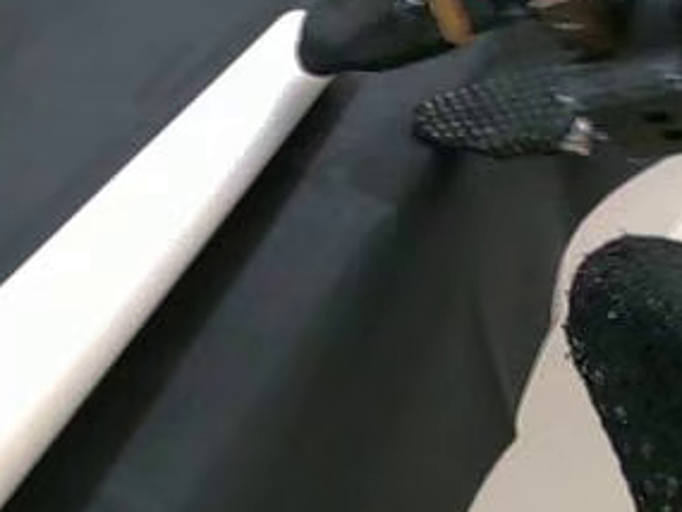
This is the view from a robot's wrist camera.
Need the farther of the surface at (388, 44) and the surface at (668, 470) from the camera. It's the surface at (388, 44).
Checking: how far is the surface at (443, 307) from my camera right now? I'd estimate 302 mm.
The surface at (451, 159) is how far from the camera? Roughly 315 mm.
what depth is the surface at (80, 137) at It's about 327 mm away.
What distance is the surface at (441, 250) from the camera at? Somewhere near 302 mm.
